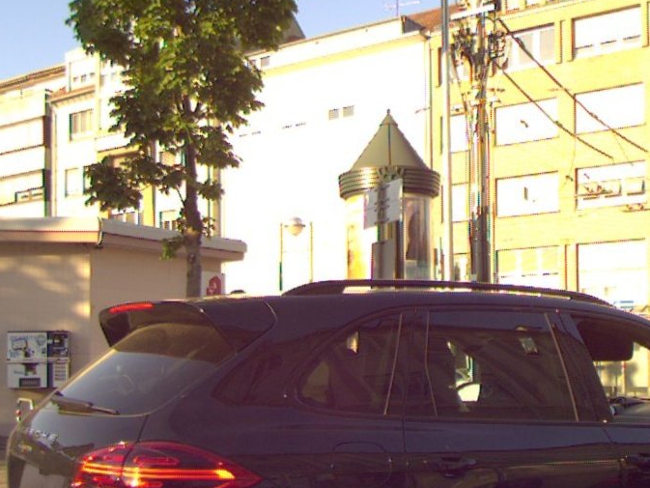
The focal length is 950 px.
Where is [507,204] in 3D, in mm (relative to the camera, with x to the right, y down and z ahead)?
(8246, -1665, 43073)

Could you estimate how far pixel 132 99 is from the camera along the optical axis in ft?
33.9

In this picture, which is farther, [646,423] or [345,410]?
[646,423]

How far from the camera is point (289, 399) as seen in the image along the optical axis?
3.02 metres

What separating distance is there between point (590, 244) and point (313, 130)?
1587 centimetres

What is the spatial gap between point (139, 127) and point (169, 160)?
501 millimetres

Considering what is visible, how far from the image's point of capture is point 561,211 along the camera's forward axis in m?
41.4

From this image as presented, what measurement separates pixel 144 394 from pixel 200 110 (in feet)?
25.2

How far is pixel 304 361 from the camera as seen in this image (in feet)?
10.2

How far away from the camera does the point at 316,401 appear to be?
3.10m

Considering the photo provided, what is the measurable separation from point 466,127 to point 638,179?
77.1 feet

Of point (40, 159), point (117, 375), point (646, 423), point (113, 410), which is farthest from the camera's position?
point (40, 159)

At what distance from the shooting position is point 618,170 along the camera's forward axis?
40226mm

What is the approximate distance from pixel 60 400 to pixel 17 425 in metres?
0.22

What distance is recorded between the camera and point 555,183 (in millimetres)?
41601

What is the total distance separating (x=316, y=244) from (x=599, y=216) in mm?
14702

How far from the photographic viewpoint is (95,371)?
11.3ft

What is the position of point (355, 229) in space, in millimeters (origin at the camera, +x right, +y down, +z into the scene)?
(504, -209, 15534)

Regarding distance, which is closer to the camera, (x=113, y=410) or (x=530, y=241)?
(x=113, y=410)

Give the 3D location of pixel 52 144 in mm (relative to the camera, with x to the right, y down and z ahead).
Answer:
(-17045, -5890, 60523)

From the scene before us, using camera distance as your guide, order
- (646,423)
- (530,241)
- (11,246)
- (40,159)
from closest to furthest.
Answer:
(646,423), (11,246), (530,241), (40,159)

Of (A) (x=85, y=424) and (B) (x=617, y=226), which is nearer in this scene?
(A) (x=85, y=424)

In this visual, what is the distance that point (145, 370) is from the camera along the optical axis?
10.6 ft
